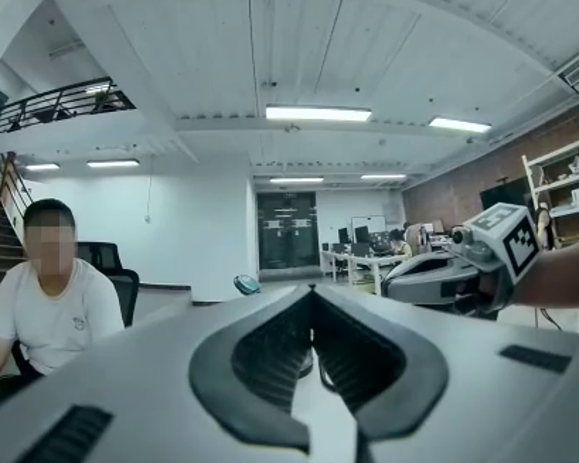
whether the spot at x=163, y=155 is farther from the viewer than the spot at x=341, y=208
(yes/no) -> No.
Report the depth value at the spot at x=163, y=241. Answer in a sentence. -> The z-distance from the camera to the spot at x=163, y=241 is 3.85 m.
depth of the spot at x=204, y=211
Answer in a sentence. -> From the lens, the spot at x=204, y=211 is about 3.92 m away.
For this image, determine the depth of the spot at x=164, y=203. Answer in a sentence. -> The spot at x=164, y=203 lies at roughly 3.87 m from the camera.
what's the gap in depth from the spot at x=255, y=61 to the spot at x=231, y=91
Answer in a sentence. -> The distance from the camera to the spot at x=231, y=91 exceeds that to the spot at x=255, y=61 by 0.45 m.
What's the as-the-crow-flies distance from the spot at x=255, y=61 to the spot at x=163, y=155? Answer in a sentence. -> The vector from the spot at x=255, y=61 to the spot at x=163, y=155 has a length of 3.10 m.
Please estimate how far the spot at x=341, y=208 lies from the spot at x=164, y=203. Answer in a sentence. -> The vector from the spot at x=341, y=208 to the spot at x=164, y=203 has a length of 3.75 m.
